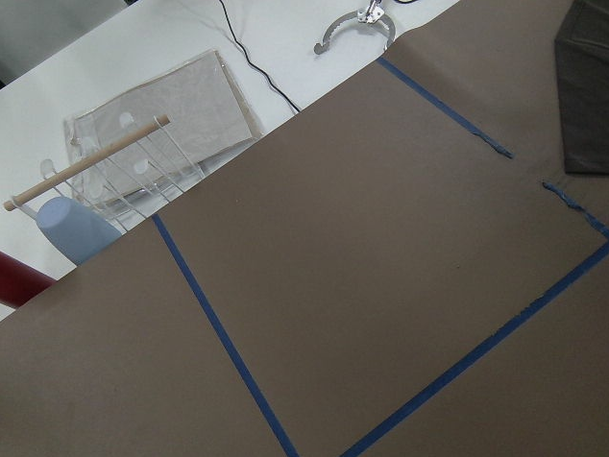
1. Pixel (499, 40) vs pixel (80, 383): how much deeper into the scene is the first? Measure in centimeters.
9.4 cm
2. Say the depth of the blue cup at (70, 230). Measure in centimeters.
60.2 cm
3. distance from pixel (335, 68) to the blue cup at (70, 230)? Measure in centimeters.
52.8 cm
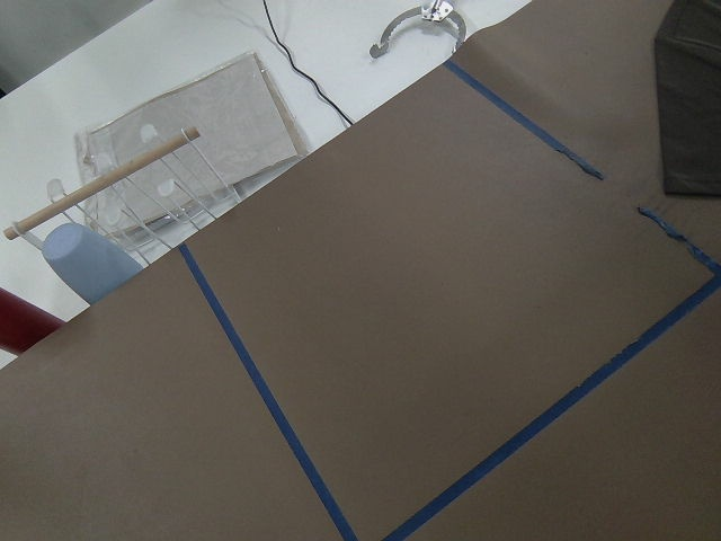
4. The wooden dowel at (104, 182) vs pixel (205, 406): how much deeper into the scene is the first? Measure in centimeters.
8.7 cm
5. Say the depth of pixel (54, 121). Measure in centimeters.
95.8 cm
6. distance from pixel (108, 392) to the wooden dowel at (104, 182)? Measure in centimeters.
24.3 cm
